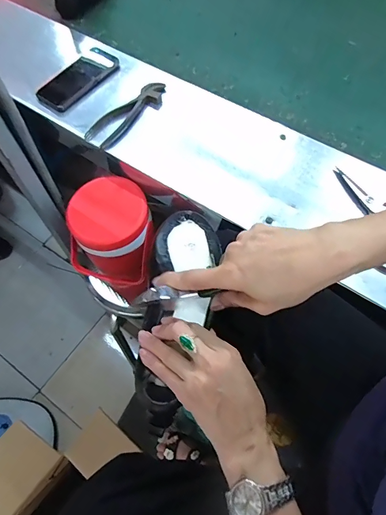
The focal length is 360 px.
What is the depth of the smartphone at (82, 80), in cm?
73.3
